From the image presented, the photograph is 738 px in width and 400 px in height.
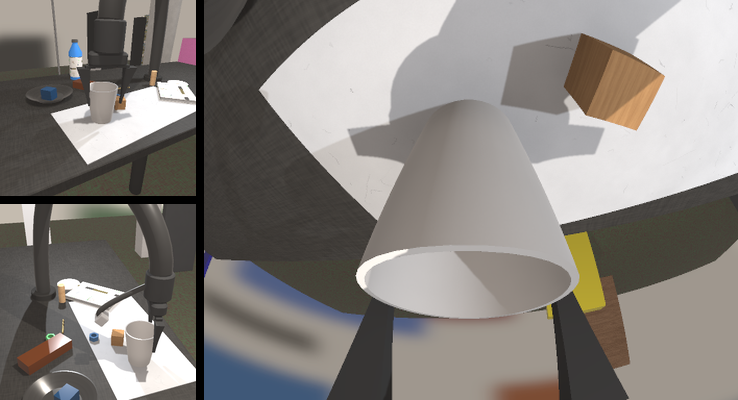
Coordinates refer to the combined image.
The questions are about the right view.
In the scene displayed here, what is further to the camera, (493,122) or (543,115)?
(543,115)

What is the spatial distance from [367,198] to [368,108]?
0.089m

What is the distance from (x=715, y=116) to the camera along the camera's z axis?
0.366 ft

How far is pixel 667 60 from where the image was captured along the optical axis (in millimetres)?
91

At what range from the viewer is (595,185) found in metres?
0.178

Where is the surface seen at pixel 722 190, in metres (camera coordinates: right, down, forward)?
(0.329, -0.013, 0.182)

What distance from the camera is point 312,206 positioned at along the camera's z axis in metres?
0.202

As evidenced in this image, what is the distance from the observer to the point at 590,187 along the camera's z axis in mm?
181

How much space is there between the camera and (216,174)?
160mm

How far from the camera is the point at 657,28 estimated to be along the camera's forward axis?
0.078 metres

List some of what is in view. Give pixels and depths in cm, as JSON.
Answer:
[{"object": "block", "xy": [611, 82], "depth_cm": 8.1}, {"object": "cup", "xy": [468, 212], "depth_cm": 6.0}]

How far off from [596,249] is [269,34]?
2513 mm

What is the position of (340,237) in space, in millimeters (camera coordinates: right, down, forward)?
(-155, 45, 249)

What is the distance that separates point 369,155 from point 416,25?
9.5cm

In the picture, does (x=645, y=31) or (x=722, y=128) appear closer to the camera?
(x=645, y=31)

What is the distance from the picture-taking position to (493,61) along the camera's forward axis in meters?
0.108

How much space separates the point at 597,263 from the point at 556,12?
2.795m

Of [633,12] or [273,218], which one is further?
[273,218]
